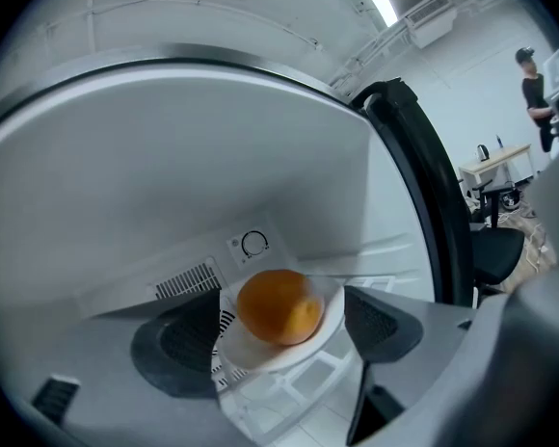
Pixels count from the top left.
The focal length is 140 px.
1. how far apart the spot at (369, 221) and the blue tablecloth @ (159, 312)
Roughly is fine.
This image doesn't seem to have a blue tablecloth in it.
2. Estimate depth: the spot at (300, 198). Roughly is fine.
Measured from the camera, the spot at (300, 198) is 20 cm away.
3. For this image, determine the depth of the spot at (361, 265). Roughly is fine.
In camera coordinates, the spot at (361, 265) has a depth of 16 cm.
4. Locate an orange with one point.
(279, 305)
